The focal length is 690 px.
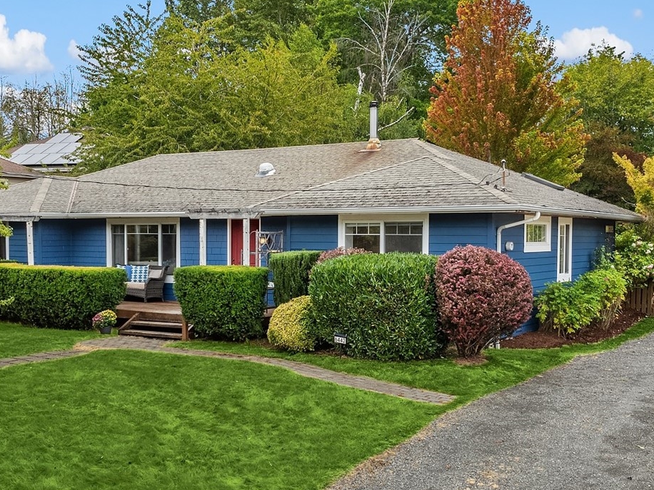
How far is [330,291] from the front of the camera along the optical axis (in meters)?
12.1

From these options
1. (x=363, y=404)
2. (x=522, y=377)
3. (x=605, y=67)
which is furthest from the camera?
(x=605, y=67)

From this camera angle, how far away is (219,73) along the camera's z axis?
99.4ft

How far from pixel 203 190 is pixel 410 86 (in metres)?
25.7

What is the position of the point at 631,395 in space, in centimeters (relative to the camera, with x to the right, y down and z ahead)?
(433, 217, 1010)

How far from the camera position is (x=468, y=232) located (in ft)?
46.8

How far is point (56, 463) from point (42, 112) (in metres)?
51.5

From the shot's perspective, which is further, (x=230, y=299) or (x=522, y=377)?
(x=230, y=299)

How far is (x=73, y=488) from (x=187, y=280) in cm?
798

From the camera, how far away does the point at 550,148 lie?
81.0 feet

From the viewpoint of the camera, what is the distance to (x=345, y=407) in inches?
358

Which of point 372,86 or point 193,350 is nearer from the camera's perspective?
point 193,350

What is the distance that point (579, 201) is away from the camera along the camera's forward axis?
18.7m

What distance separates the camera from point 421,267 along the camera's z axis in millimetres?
11720

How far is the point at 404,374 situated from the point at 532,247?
5792 mm

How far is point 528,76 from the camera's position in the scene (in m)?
23.9

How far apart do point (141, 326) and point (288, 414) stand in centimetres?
731

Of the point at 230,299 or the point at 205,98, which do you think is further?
the point at 205,98

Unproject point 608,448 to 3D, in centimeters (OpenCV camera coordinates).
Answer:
(306, 224, 766)

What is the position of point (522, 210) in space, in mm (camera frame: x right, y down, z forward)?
(3685, -630, 13449)

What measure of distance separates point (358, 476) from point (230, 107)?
25415mm

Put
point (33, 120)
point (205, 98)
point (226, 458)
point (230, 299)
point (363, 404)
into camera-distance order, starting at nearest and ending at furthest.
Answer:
point (226, 458) → point (363, 404) → point (230, 299) → point (205, 98) → point (33, 120)

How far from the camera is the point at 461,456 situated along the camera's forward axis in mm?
7406
